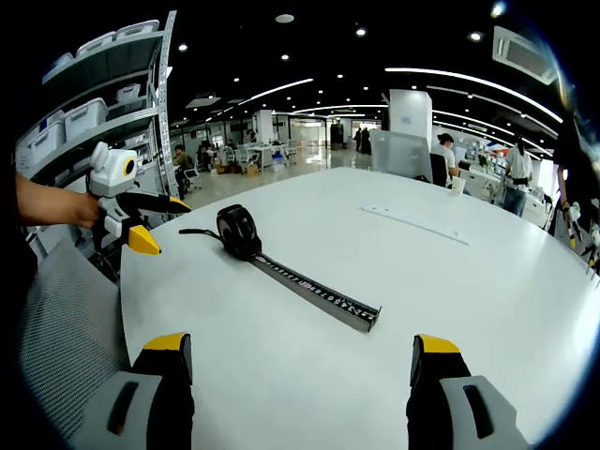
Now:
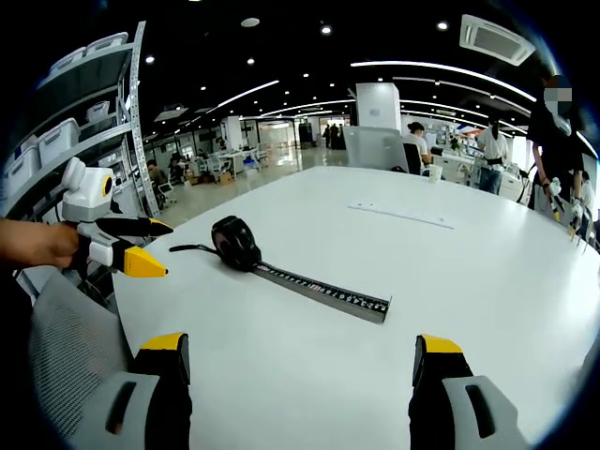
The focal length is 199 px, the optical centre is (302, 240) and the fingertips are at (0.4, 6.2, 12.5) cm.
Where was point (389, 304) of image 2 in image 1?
[378, 313]
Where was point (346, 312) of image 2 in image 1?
[332, 315]
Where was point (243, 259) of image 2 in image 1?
[242, 248]
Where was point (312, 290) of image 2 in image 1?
[303, 287]
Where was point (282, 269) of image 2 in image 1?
[278, 262]
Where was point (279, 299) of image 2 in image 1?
[272, 293]
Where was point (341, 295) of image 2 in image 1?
[330, 297]
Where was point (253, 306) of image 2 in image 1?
[248, 297]
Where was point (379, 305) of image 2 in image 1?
[367, 313]
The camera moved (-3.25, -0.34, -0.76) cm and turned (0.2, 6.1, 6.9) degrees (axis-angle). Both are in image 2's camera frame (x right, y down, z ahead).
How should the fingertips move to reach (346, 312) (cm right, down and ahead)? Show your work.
In image 1: (332, 315)
Lens distortion: small
With the camera's turn undone = (332, 315) rotated by (-0.2, -6.1, -6.9) degrees = (319, 312)
Disparity in x = 319 - 346 = -27 px
Pixels from centre = 319 - 302 = 17 px
Depth = (focal length · move right - pixels from centre · move ahead) / disparity = (199 · (-3.25) - 17 · (-0.76)) / (-27) = (-646.75 - (-12.92)) / (-27) = -633.83 / (-27) = 23.5 cm
Right of the camera ≈ 5.5 cm
Down from the camera ≈ 9.2 cm
Offset = (right, down, depth) - fingertips = (5.5, 9.2, 23.5) - (0.4, 6.2, 12.5) = (5.1, 3.0, 11.0) cm
If I closed now, would that point be between the fingertips? no
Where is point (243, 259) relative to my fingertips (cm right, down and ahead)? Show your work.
In image 1: (242, 248)
Lens distortion: small
With the camera's turn undone = (242, 248) rotated by (-0.2, -6.1, -6.9) degrees = (220, 258)
Disparity in x = 220 - 243 = -23 px
Pixels from centre = 220 - 302 = -82 px
Depth = (focal length · move right - pixels from centre · move ahead) / disparity = (199 · (-3.25) - (-82) · (-0.76)) / (-23) = (-646.75 - 62.32) / (-23) = -709.07 / (-23) = 30.8 cm
Right of the camera ≈ -9.5 cm
Down from the camera ≈ 3.1 cm
Offset = (right, down, depth) - fingertips = (-9.5, 3.1, 30.8) - (0.4, 6.2, 12.5) = (-9.9, -3.1, 18.3) cm
If I closed now, would that point be between the fingertips? no
